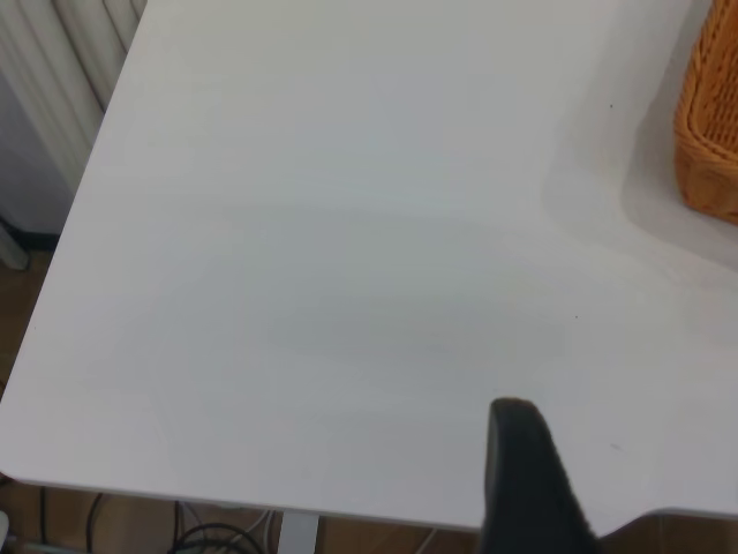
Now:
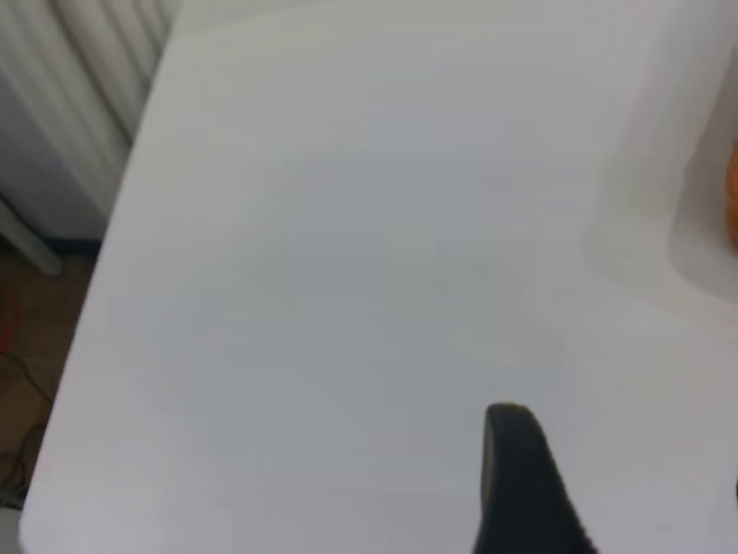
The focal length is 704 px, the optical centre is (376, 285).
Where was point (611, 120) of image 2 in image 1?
[569, 87]
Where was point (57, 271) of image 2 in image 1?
[22, 266]
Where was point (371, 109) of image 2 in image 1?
[345, 71]
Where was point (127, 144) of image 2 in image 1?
[104, 113]
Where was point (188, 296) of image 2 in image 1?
[163, 235]
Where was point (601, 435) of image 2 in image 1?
[558, 362]
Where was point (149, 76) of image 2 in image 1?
[128, 41]
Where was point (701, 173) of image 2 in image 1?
[651, 134]
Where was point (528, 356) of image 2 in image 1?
[490, 291]
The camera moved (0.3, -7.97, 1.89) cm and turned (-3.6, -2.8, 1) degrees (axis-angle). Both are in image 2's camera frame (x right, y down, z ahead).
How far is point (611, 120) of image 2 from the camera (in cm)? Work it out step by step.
In image 1: (569, 87)
Lens distortion: small
Corrected for the turn = (569, 87) rotated by (3.6, 2.8, -1) degrees = (607, 31)
Shift in y = 31 - 120 = -89 px
Pixels from centre = 31 - 285 = -254 px
Depth = (focal length · move down - pixels from centre · move ahead) / shift = (704 · (-7.97) - (-254) · 1.89) / (-89) = (-5610.88 - (-480.06)) / (-89) = -5130.82 / (-89) = 57.6 cm
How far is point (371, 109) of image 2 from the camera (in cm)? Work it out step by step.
In image 1: (345, 71)
Lens distortion: small
Corrected for the turn = (345, 71) rotated by (3.6, 2.8, -1) degrees = (375, 22)
Shift in y = 22 - 109 = -87 px
Pixels from centre = 22 - 285 = -263 px
Depth = (focal length · move down - pixels from centre · move ahead) / shift = (704 · (-7.97) - (-263) · 1.89) / (-87) = (-5610.88 - (-497.07)) / (-87) = -5113.81 / (-87) = 58.8 cm
